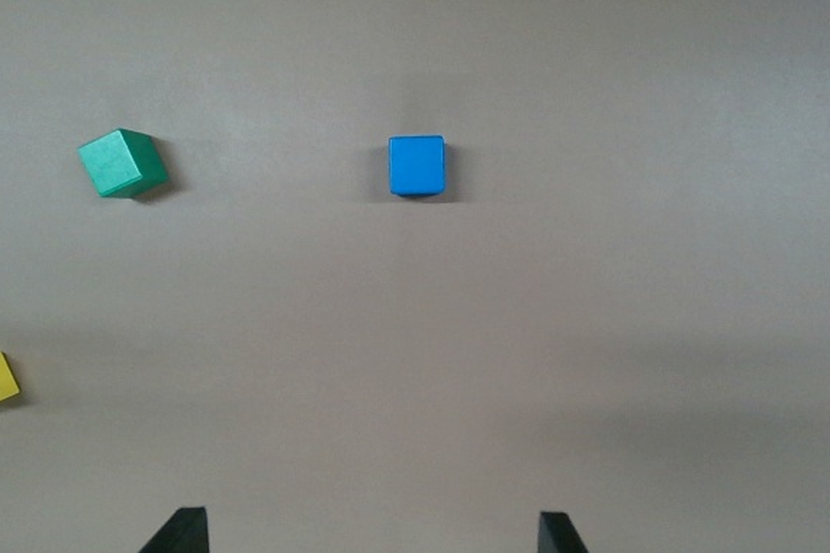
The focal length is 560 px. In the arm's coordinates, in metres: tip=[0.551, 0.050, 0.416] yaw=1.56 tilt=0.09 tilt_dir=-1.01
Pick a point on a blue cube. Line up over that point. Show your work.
Blue cube: at (415, 157)
Where the gripper would land: (434, 310)
Offset right in the picture ~ -0.014 m
Offset up in the picture ~ 0.146 m
Picture right, in the arm's axes = (cos(yaw), sin(yaw)) = (cos(1.56), sin(1.56)) = (0.011, 1.000)
Picture up, in the arm's axes = (-sin(yaw), cos(yaw)) = (-1.000, 0.011)
Move = offset right * picture right + offset up * picture up = -0.014 * (0.011, 1.000) + 0.146 * (-1.000, 0.011) = (-0.146, -0.012) m
New position = tip + move = (0.551, 0.050) + (-0.146, -0.012) = (0.405, 0.038) m
Distance to move = sqrt((-0.146)**2 + (-0.012)**2) = 0.146 m
Lined up already (within 0.02 m)? 0.146 >= 0.02, so no
